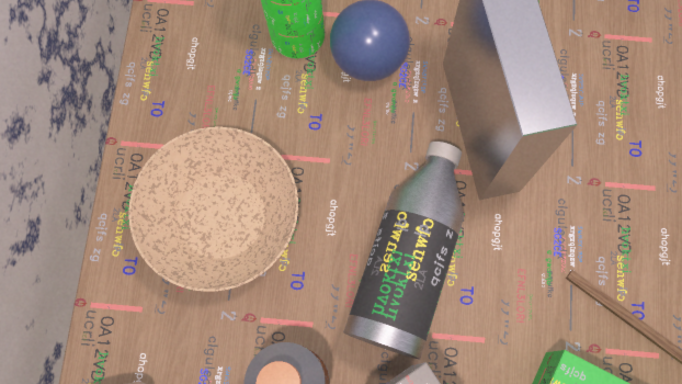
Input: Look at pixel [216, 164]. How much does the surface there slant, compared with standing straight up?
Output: 46 deg
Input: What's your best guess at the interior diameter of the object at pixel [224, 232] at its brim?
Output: 0.142 m
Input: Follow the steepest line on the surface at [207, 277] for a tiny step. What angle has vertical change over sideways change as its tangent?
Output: 47 deg
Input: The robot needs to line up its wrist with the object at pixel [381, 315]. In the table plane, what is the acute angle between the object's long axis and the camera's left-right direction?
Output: 71 deg
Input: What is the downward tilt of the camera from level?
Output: 75 deg
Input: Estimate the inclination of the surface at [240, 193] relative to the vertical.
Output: 90 deg
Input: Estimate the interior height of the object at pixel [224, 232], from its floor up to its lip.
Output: 0.034 m
